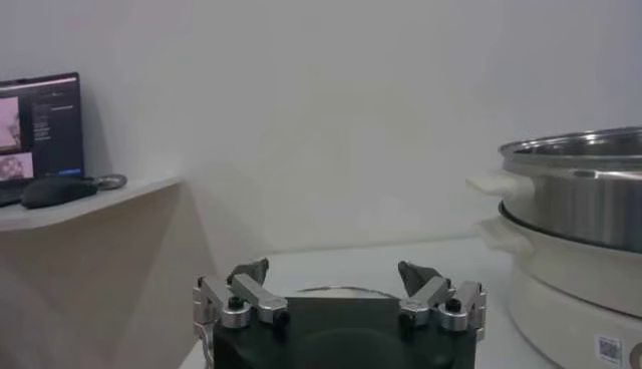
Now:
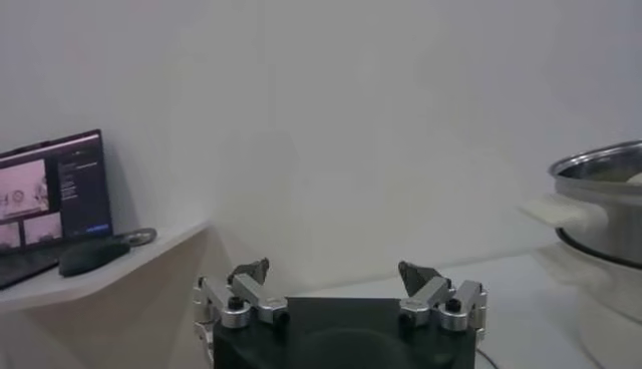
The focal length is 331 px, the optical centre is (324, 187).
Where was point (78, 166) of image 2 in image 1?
[53, 108]
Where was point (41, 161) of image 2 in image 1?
[15, 99]
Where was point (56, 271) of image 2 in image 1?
[19, 204]
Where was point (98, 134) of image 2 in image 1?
[76, 78]
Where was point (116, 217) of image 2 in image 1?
[89, 161]
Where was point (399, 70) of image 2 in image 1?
[382, 45]
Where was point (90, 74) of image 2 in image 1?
[71, 14]
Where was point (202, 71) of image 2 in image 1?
[187, 24]
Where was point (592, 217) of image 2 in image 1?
[521, 187]
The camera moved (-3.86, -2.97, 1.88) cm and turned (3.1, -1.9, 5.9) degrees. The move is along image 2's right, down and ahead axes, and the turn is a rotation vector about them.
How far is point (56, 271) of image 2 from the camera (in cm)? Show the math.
In image 1: (19, 204)
Lens distortion: small
With the camera's turn undone = (19, 204) rotated by (-3.1, 1.9, -5.9) degrees = (41, 251)
Shift in y = 251 − 271 = -20 px
Pixels from centre = 251 − 187 = 64 px
Depth = (focal length × move down − pixels from centre × move ahead) / shift = (331 × (-2.97) − 64 × 1.88) / (-20) = (-983.07 − 120.32) / (-20) = -1103.39 / (-20) = 55.2 cm
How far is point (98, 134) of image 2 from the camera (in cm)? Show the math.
In image 1: (76, 78)
Lens distortion: small
With the camera's turn undone = (76, 78) rotated by (-3.1, 1.9, -5.9) degrees = (87, 124)
Shift in x = 87 − 98 = -11 px
Pixels from centre = 87 − 324 = -237 px
Depth = (focal length × move right − pixels from centre × move ahead) / shift = (331 × (-3.86) − (-237) × 1.88) / (-11) = (-1277.66 − (-445.56)) / (-11) = -832.1 / (-11) = 75.6 cm
